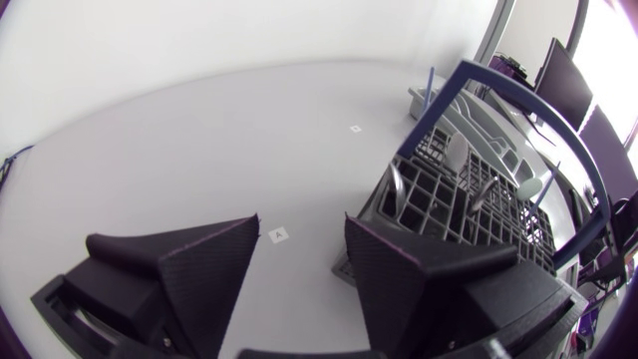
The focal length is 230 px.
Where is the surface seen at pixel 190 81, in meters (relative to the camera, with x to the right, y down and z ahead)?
(-0.253, -0.174, 0.413)

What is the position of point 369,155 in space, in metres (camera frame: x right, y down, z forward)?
(0.093, -0.012, 0.343)

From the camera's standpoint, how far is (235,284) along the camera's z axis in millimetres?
79

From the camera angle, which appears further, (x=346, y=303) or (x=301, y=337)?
(x=346, y=303)

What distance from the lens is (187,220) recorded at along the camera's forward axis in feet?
0.712

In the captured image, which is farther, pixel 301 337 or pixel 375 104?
pixel 375 104

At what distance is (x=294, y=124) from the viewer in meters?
0.362

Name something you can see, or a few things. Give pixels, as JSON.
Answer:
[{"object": "basket", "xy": [469, 203]}]

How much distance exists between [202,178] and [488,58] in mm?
1054

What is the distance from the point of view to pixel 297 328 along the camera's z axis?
165 millimetres

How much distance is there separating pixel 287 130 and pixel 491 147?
46.3 cm

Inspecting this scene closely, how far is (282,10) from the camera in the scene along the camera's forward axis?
419 millimetres

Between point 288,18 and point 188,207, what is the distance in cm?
44.7

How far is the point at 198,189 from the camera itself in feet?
0.809

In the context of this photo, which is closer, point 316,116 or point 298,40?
point 316,116

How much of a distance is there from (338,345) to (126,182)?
31.2 centimetres

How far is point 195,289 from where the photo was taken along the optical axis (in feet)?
0.174

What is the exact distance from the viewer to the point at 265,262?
0.206 metres
